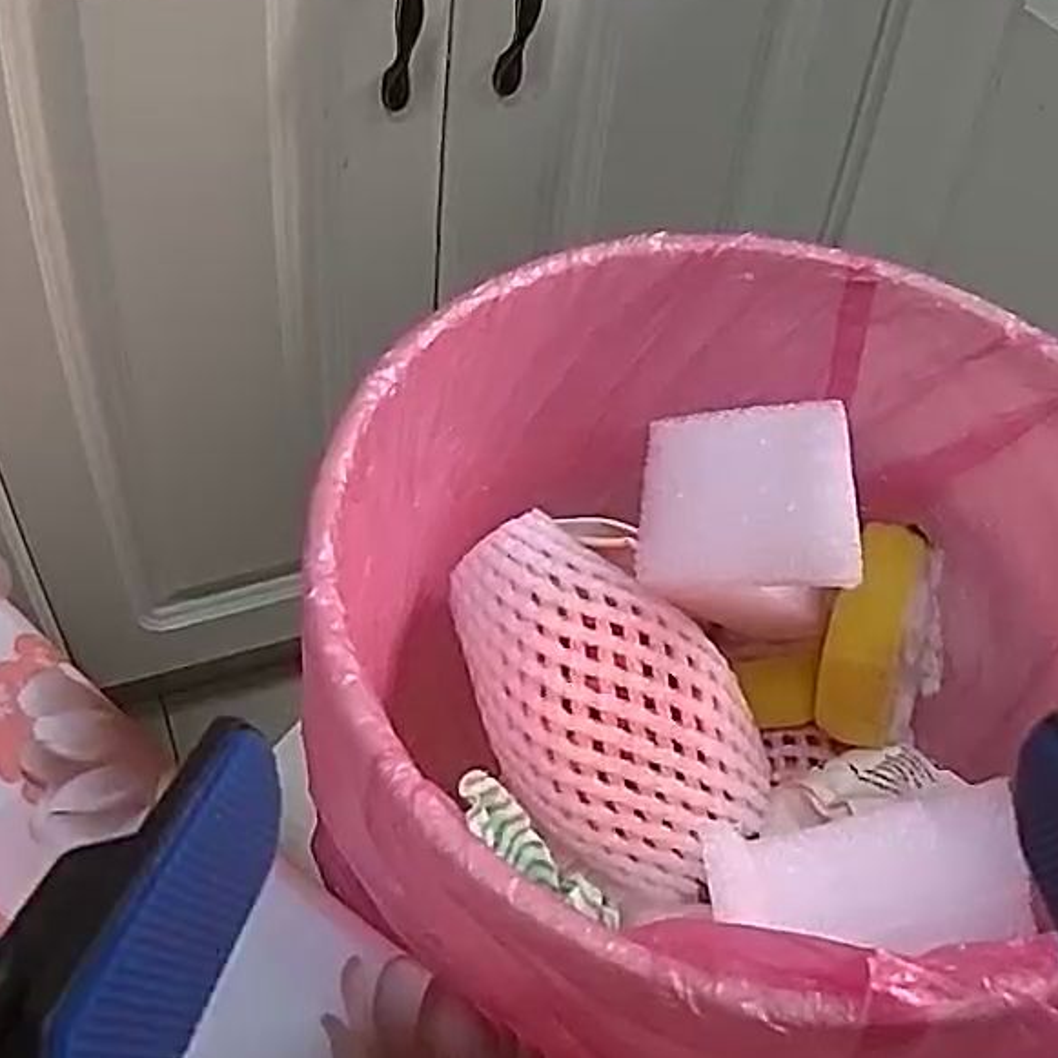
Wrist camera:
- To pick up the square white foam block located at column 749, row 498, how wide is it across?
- About 6 cm across.
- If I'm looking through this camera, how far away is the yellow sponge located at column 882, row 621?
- 34 cm or so.
